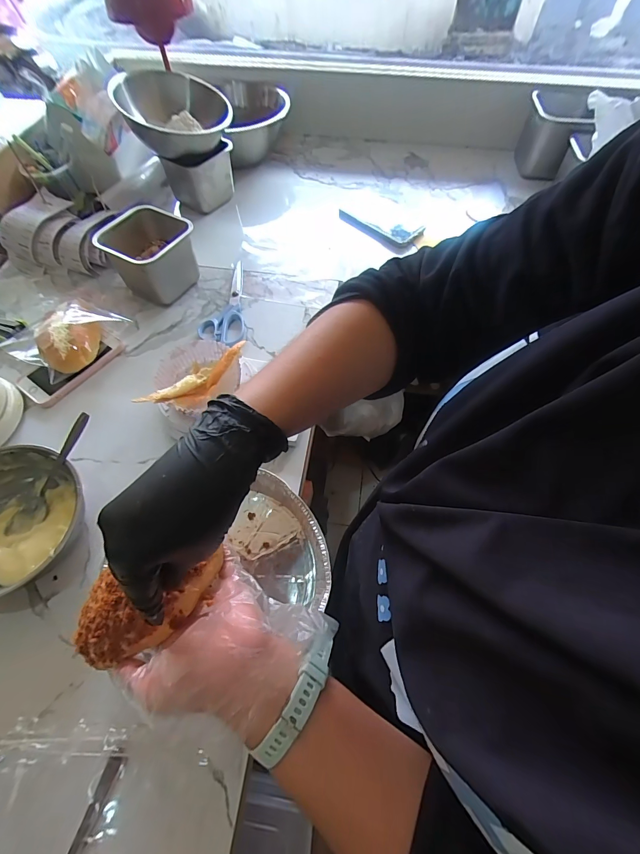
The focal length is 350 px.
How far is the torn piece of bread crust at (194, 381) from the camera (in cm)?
41.8
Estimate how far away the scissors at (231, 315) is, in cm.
57.4
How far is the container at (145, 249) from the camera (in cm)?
56.1
